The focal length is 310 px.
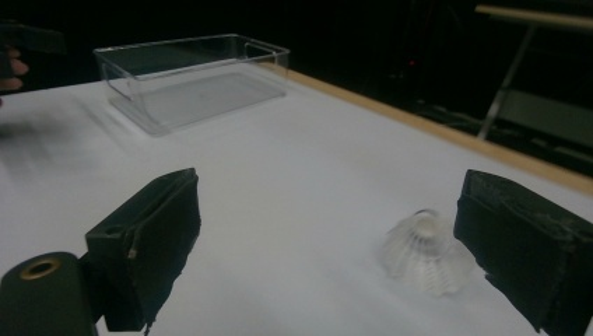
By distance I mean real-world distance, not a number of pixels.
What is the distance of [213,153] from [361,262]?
219 millimetres

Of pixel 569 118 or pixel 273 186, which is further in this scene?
pixel 569 118

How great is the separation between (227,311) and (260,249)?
0.058 meters

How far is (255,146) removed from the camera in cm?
39.2

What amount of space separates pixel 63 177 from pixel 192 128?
16.0 cm

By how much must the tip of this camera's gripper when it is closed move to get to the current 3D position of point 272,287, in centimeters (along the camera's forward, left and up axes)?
(11.5, 2.7, -8.3)

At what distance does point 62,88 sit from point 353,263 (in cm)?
54.4

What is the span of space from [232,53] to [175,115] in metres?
0.243

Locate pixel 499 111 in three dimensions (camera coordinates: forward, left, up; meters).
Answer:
(1.487, -1.005, 0.277)

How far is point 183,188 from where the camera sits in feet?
0.263

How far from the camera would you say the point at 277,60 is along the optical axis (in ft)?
1.597

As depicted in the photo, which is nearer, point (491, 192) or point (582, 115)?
point (491, 192)

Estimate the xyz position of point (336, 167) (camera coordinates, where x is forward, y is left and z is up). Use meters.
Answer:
(0.367, -0.049, 0.000)

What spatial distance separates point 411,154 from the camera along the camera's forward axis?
1.329 feet

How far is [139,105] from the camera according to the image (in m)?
0.376

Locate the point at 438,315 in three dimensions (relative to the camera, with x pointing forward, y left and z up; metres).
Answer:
(0.216, -0.102, -0.106)

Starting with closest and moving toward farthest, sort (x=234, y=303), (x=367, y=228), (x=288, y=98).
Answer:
(x=234, y=303) < (x=367, y=228) < (x=288, y=98)

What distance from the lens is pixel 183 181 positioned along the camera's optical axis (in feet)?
0.272

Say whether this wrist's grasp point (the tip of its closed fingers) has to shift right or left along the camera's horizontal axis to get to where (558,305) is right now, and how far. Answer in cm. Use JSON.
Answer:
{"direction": "right", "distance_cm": 4.1}

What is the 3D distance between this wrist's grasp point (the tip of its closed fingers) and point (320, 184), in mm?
225

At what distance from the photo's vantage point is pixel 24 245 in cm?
24.3

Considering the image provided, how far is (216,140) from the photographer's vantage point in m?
0.398

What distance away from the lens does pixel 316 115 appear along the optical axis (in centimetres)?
48.3

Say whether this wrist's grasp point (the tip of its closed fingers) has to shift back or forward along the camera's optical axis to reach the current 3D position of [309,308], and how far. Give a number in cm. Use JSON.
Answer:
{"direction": "forward", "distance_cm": 10.3}

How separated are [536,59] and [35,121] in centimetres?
189.2

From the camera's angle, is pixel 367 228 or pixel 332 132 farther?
pixel 332 132

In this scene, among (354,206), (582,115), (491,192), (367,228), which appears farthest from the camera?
(582,115)
